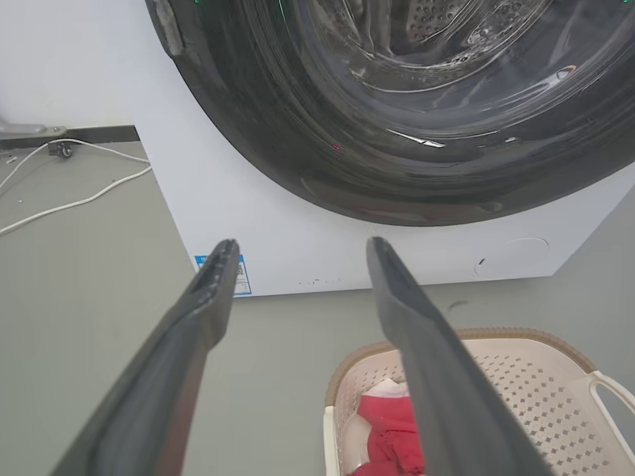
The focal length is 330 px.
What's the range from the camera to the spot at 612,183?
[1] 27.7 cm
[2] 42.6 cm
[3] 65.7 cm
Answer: 2
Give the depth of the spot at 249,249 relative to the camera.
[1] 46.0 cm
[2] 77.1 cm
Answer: 1
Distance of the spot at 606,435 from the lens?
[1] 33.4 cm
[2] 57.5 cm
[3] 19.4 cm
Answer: 1
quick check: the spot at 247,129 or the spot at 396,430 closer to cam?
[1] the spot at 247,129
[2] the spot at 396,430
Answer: 1
